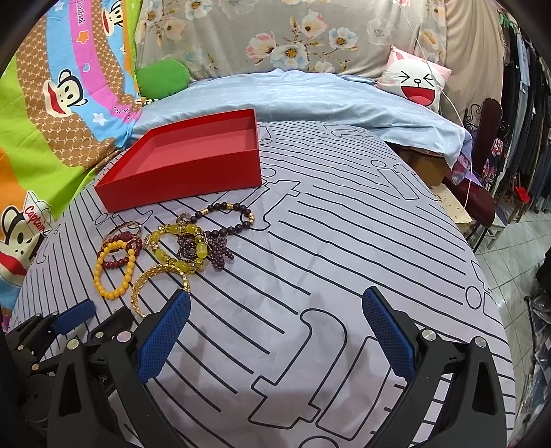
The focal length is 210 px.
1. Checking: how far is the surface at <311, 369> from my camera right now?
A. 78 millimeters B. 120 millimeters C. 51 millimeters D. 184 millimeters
B
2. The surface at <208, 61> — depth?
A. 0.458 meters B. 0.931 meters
B
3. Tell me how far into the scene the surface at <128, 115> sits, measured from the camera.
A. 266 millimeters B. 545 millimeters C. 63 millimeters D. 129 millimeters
B
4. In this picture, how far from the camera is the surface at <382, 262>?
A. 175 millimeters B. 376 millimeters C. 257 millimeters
A
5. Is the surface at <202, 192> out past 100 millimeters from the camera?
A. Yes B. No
A
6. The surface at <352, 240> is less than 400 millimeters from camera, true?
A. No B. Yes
B
